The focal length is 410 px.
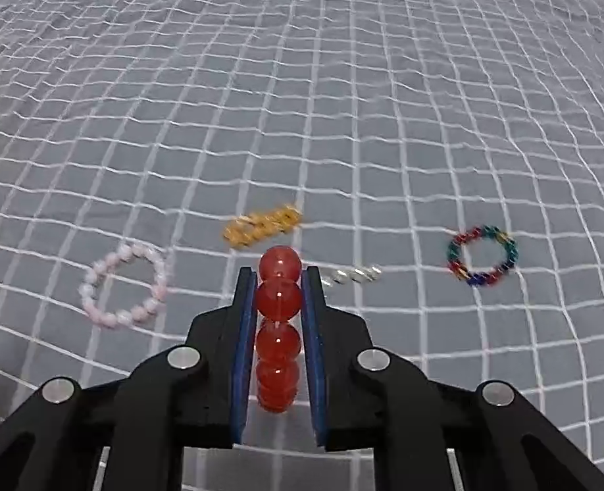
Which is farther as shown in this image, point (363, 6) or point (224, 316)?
point (363, 6)

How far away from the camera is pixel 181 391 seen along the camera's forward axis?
0.072 metres

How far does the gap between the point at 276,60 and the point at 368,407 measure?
50.0 centimetres

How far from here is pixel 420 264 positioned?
324 millimetres

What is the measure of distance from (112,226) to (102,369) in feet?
0.416

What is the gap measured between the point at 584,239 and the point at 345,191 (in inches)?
9.90

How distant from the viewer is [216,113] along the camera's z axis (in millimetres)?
416

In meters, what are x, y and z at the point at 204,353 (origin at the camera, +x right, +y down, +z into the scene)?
(-0.020, 0.023, 0.081)

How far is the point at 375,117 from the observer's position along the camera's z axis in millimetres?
421

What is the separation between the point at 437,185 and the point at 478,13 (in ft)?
1.566

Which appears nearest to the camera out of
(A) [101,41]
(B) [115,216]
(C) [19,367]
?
(C) [19,367]

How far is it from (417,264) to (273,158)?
165mm

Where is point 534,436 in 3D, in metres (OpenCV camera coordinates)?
(0.039, 0.034, 0.056)

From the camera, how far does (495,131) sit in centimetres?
43.1

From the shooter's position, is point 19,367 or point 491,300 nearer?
point 19,367

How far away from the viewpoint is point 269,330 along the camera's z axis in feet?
0.406

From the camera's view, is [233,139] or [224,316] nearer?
[224,316]

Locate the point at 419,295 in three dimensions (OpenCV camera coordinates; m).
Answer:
(0.092, 0.041, 0.310)

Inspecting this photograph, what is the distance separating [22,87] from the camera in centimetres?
44.2

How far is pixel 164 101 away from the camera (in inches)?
16.70

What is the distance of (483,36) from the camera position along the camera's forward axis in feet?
1.850

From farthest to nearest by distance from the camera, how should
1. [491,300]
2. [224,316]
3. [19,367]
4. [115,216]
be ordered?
[115,216], [491,300], [19,367], [224,316]
